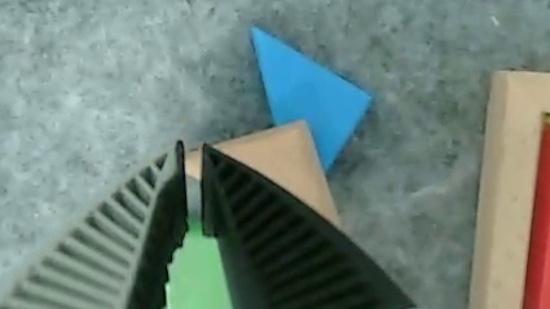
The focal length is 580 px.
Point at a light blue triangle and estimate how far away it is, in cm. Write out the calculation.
Position in the image: (311, 96)
Opposite edges: (275, 123), (314, 62)
Apparent size = √((314 - 275)² + (123 - 62)²) = 72 px
True size ≈ 1.8 cm
Depth = focal length × true size / apparent size = 580 × 1.8 / 72 = 14.5 cm
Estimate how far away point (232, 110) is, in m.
0.149
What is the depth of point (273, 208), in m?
0.104
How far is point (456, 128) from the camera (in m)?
0.153
